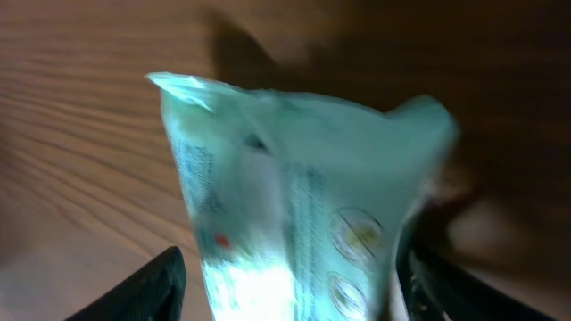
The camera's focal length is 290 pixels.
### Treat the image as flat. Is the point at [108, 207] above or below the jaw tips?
above

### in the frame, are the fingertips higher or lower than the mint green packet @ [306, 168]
lower

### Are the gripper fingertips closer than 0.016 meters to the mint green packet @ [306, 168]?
no

